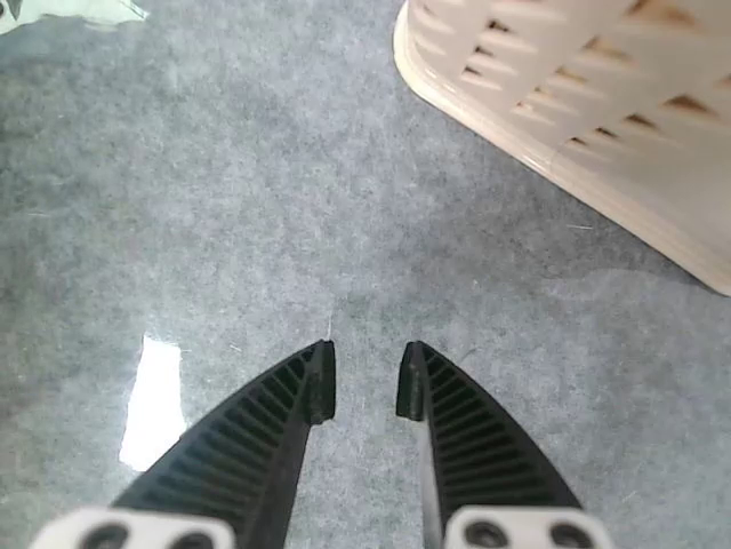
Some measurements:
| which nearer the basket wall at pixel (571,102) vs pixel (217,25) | the basket wall at pixel (571,102) |
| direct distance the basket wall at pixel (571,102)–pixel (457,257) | 6.9 cm |
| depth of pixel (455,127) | 16.1 cm |
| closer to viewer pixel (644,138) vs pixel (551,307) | pixel (644,138) |
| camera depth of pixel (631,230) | 15.8 cm |
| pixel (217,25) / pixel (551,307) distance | 13.7 cm |
